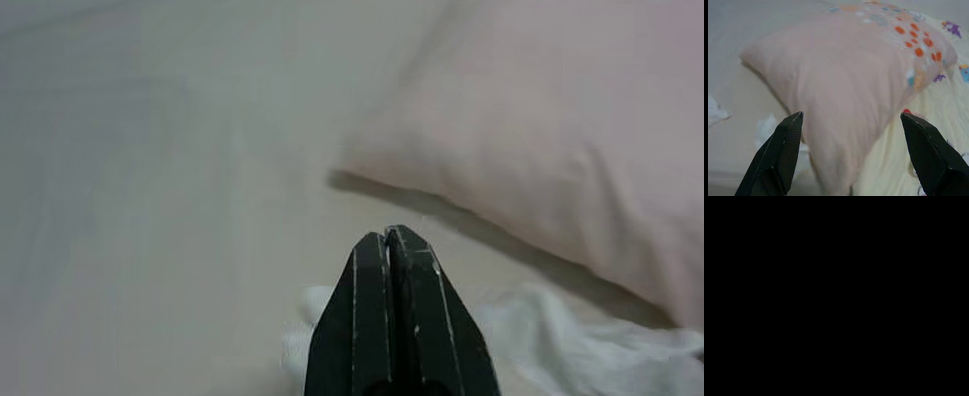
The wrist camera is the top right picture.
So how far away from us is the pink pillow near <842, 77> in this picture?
30.9 centimetres.
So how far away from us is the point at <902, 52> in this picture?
38.1 centimetres.
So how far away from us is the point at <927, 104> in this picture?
47.9 centimetres.
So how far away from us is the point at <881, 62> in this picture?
34.9 centimetres.
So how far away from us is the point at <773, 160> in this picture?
6.9 centimetres.
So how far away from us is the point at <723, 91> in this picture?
39.4 centimetres.
